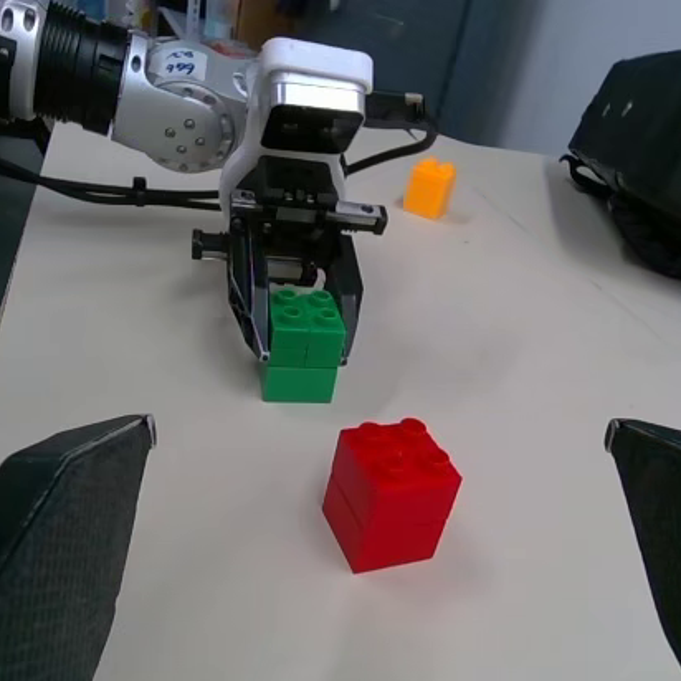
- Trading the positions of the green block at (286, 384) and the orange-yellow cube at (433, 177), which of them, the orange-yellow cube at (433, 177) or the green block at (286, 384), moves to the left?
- The orange-yellow cube
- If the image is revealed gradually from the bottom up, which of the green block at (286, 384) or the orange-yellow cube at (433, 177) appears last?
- The orange-yellow cube
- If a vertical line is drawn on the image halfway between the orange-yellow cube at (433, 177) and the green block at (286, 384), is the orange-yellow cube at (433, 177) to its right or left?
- Right
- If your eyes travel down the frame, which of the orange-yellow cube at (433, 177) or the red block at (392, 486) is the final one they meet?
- The red block
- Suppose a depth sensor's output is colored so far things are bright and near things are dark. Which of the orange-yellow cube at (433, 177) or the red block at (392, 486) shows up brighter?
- The orange-yellow cube
